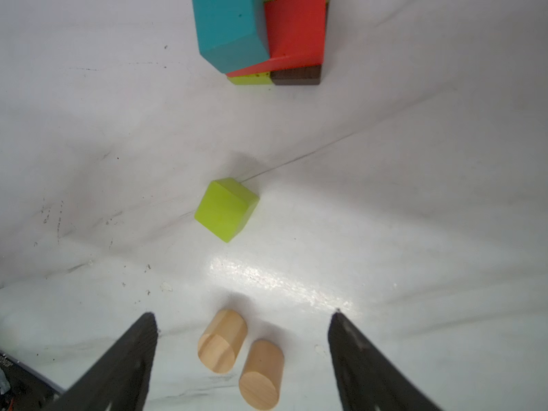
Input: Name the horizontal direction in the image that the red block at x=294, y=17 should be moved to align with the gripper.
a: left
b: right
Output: a
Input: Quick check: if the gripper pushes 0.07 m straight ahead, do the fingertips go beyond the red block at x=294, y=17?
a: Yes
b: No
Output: b
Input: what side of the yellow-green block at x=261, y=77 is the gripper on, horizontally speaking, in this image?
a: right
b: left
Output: b
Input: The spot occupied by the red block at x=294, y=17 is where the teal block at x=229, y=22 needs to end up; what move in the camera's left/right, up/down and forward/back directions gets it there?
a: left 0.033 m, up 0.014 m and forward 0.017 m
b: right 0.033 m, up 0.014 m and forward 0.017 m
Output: b
